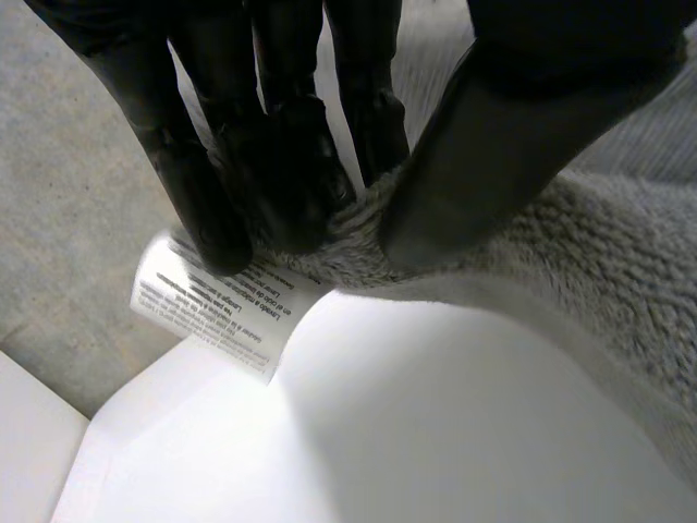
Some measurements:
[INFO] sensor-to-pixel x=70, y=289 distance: 517 mm
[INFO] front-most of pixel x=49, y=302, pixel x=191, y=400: pixel x=191, y=400
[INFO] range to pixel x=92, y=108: 476 mm
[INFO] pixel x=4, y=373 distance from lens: 489 mm
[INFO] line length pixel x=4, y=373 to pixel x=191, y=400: 243 mm
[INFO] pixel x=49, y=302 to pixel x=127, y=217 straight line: 139 mm
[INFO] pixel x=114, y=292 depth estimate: 534 mm
